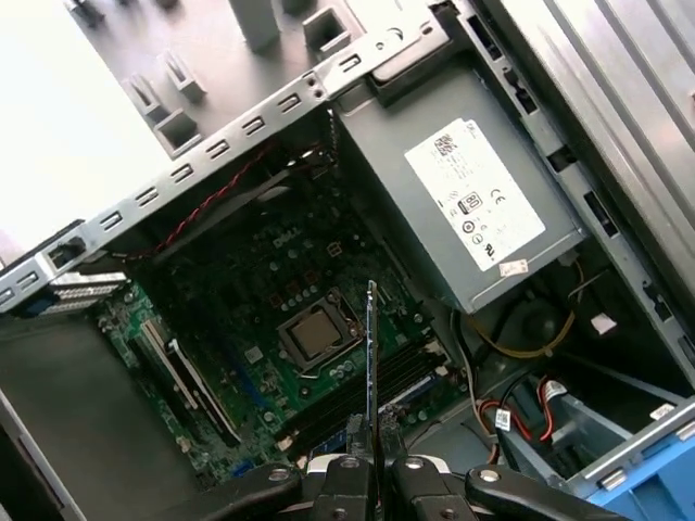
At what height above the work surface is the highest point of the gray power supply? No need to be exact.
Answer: 154 mm
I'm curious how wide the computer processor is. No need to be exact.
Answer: 66 mm
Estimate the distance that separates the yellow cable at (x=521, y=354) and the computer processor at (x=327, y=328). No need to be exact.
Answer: 159 mm
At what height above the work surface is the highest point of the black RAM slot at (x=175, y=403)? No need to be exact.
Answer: 22 mm
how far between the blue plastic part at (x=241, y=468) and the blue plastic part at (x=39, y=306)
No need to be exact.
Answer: 212 mm
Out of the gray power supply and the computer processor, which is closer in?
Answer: The gray power supply
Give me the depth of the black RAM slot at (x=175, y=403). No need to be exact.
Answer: 374 mm
